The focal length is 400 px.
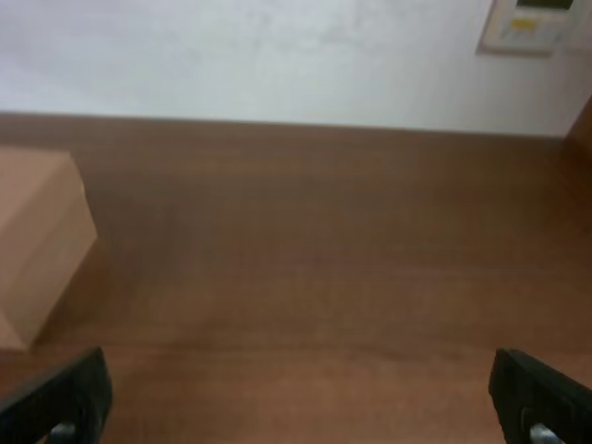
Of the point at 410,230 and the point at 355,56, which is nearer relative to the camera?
the point at 410,230

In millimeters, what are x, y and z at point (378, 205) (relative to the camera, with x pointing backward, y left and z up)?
(-495, -102, 21)

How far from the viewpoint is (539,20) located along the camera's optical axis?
57.1cm

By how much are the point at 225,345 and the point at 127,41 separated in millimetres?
453

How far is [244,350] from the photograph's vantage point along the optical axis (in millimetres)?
326

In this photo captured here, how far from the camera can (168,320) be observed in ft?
1.128

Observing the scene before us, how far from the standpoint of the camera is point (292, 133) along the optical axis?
0.622m

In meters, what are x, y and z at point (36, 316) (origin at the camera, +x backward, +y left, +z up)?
(-0.322, 0.207, -0.076)

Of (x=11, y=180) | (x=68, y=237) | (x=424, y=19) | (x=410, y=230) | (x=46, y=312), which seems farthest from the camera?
(x=424, y=19)

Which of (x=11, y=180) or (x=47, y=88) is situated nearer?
(x=11, y=180)

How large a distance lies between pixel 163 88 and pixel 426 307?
19.00 inches

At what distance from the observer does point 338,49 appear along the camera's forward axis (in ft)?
1.908

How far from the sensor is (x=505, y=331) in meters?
0.361

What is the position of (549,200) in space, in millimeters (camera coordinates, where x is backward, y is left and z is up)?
(-537, -347, 29)

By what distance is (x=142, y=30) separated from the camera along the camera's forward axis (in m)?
0.546

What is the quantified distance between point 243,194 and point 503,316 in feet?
1.023

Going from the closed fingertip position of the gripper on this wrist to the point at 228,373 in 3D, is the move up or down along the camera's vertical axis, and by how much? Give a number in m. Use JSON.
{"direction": "down", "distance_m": 0.083}

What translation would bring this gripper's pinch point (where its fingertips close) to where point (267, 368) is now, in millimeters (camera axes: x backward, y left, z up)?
(-221, 24, -81)

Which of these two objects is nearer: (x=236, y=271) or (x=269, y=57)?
(x=236, y=271)

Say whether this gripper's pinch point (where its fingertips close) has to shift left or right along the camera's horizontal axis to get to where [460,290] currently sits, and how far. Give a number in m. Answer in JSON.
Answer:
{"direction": "right", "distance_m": 0.163}

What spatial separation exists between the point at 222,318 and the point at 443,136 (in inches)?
19.49

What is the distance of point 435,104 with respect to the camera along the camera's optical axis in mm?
646

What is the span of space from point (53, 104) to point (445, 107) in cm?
61.2

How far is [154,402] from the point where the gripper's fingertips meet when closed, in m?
0.240

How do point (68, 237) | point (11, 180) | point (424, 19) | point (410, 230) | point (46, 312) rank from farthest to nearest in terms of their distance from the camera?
point (424, 19), point (410, 230), point (68, 237), point (46, 312), point (11, 180)

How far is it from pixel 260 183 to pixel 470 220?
0.870ft

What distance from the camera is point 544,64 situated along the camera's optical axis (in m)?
0.615
